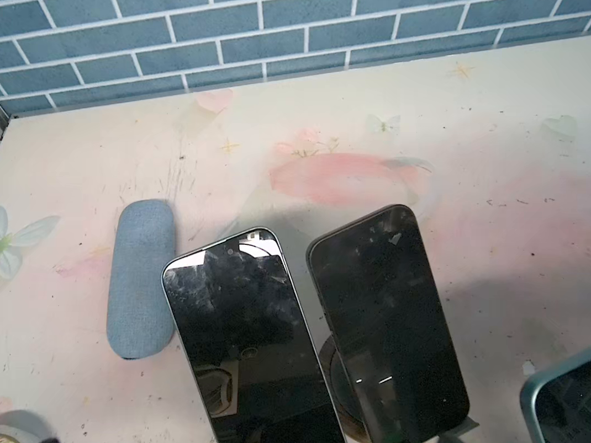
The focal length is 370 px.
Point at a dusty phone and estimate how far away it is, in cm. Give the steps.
Pixel: (227, 283)
Edges: (199, 390), (314, 351)
Size in pixels = √((314 − 199)² + (390 − 351)²) = 121 px
Actual size ≈ 6.9 cm
Depth = focal length × actual size ÷ size in pixels = 370 × 6.9 ÷ 121 = 21.1 cm
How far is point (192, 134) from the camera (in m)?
0.498
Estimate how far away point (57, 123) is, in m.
0.548
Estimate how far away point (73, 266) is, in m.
0.410
